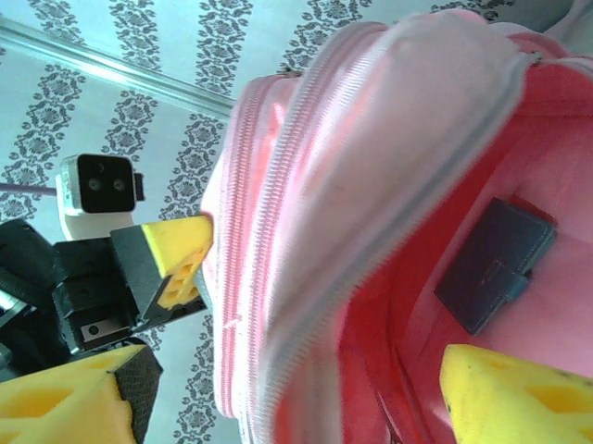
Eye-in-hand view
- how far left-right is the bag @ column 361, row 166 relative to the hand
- Right 2.0 centimeters
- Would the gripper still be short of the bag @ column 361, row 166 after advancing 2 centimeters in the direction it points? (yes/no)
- Yes
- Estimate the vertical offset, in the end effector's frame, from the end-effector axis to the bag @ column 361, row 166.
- Up 3.9 centimeters
